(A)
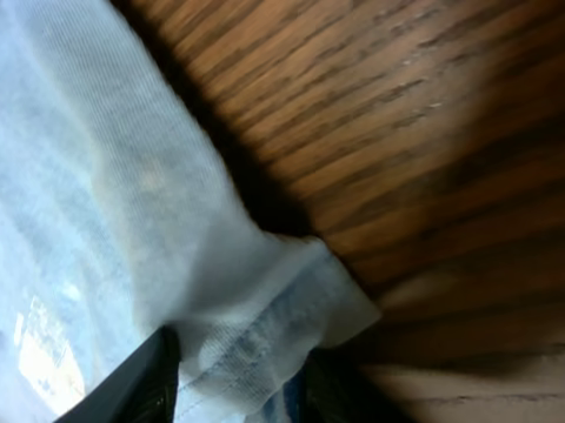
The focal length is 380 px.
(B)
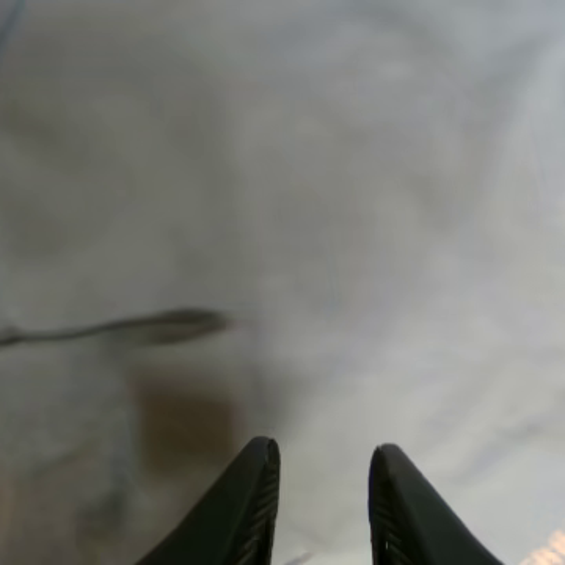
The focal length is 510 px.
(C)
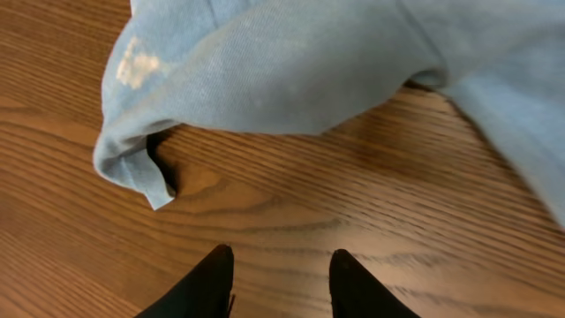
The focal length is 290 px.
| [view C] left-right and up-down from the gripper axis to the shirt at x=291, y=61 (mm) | right by 4 / up by 59 |
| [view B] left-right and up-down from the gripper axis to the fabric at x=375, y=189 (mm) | right by 13 / up by 38 |
